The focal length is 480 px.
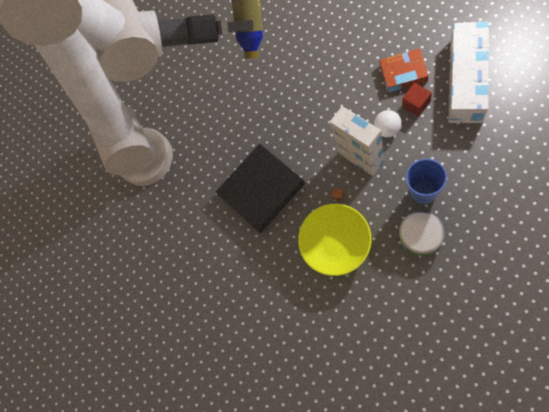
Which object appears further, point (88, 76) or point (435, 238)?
point (435, 238)

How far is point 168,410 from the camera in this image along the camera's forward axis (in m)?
1.01

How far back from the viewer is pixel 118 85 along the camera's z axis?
126.8 centimetres

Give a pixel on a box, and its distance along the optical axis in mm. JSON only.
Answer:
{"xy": [469, 73], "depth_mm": 977}

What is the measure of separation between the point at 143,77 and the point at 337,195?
2.018 ft

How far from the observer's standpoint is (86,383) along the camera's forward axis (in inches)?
42.00

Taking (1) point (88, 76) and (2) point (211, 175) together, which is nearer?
(1) point (88, 76)

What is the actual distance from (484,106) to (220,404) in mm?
802

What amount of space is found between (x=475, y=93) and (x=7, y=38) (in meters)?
1.30

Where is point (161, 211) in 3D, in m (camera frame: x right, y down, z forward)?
(-0.267, 0.014, 1.136)

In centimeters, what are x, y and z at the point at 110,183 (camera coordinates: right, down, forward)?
(-40.9, -5.5, 119.2)

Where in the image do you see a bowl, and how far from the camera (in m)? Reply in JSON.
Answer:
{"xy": [334, 239], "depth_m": 1.014}

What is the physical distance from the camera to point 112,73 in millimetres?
867

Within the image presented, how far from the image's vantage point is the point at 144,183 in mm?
1147

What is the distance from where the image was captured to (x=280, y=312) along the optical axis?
1004 mm

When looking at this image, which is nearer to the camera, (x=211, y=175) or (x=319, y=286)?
(x=319, y=286)

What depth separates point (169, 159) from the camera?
115.1 cm

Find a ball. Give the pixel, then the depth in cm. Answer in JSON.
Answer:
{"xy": [388, 123], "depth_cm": 100.0}

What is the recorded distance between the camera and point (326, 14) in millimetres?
1171

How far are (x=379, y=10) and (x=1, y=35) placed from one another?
1.10 metres
